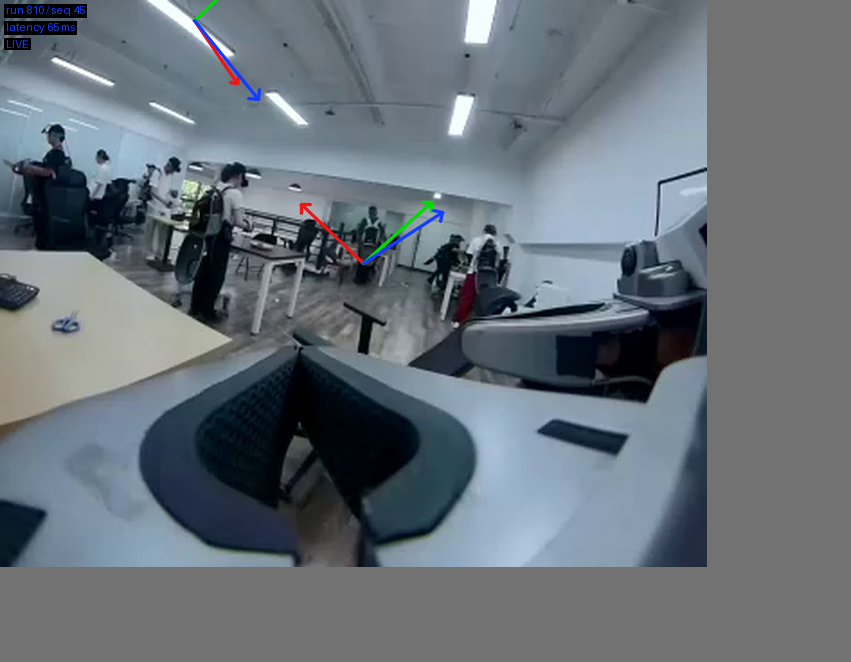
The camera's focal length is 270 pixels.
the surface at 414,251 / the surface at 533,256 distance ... 7.7 feet
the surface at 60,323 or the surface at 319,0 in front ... The surface at 60,323
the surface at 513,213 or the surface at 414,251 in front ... The surface at 513,213
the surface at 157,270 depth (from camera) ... 10.0 feet
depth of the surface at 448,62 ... 8.6 feet
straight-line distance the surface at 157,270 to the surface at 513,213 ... 19.8 feet
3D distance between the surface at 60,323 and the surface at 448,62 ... 13.1 feet
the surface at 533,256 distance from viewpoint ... 13.7 feet
